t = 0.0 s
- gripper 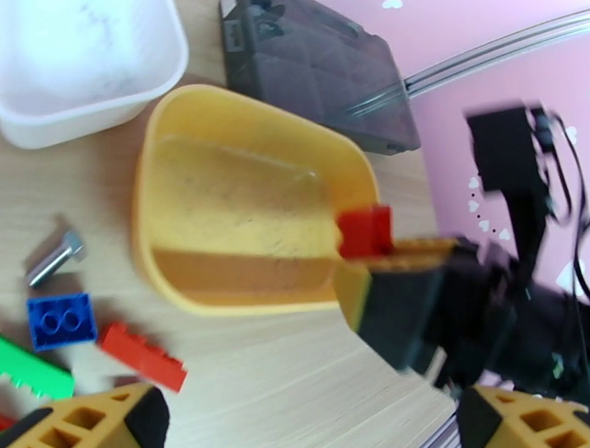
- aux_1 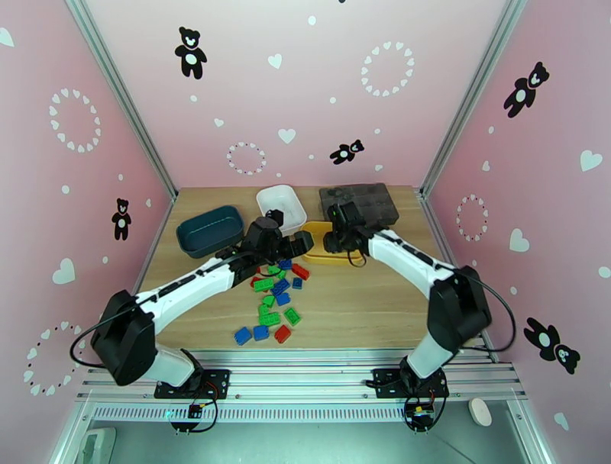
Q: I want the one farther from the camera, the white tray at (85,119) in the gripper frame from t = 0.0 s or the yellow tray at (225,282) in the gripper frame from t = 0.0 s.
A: yellow tray
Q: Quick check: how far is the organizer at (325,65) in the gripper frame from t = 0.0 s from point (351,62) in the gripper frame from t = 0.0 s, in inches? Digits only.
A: 2.5
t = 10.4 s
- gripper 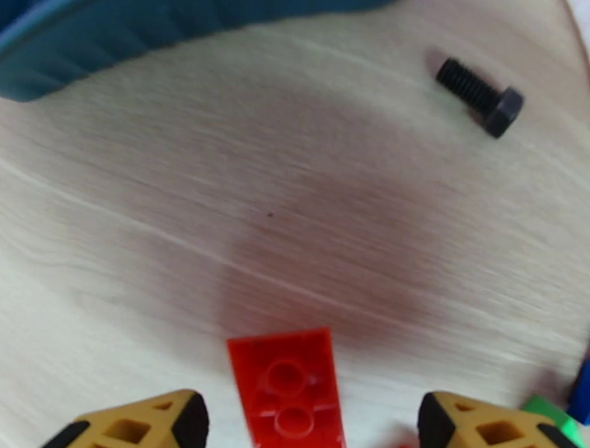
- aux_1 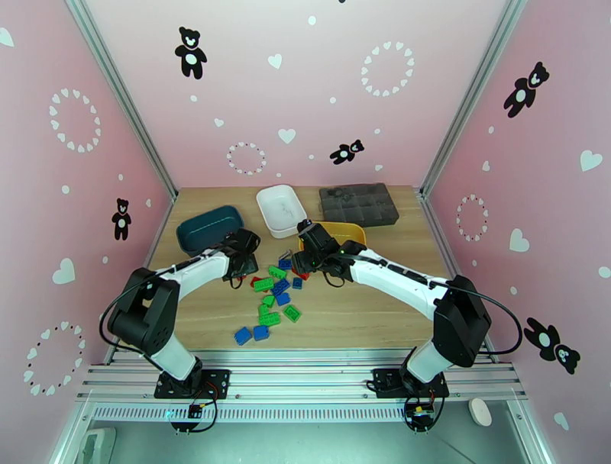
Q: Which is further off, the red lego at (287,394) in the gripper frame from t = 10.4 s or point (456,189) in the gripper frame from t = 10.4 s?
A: point (456,189) in the gripper frame from t = 10.4 s
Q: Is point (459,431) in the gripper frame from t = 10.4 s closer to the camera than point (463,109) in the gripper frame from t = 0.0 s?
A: yes
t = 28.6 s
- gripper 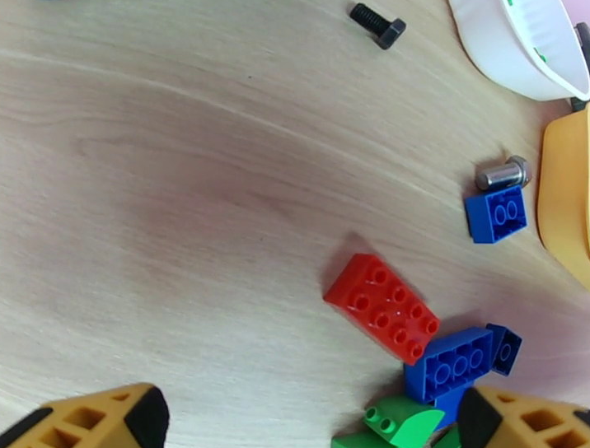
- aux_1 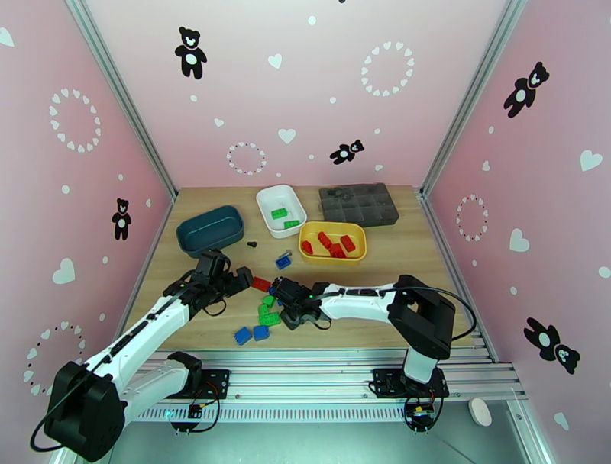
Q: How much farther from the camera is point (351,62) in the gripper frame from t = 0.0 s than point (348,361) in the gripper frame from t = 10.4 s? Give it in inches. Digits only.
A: 11.1
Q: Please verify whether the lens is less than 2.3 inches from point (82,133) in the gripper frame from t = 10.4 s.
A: no
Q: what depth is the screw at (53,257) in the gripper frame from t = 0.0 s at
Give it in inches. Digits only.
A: 7.2
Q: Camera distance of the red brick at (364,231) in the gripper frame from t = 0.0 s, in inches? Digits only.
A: 8.0
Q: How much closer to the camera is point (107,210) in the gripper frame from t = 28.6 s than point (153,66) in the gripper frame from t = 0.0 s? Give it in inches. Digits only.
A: 4.2
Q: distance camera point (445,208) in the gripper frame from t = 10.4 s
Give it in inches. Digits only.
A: 4.7
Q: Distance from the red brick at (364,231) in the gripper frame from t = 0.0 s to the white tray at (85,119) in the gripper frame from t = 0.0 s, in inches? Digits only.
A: 7.6
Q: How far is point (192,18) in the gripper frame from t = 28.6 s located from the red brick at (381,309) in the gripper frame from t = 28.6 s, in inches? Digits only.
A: 7.3
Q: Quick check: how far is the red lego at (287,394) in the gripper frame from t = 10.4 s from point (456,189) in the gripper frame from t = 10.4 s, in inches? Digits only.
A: 3.7
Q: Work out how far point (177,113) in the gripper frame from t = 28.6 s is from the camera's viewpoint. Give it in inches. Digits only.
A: 6.1
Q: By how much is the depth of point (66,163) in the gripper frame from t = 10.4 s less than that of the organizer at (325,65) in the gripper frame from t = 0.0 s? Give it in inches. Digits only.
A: 9.2
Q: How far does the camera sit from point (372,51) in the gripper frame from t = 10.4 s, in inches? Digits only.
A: 4.8
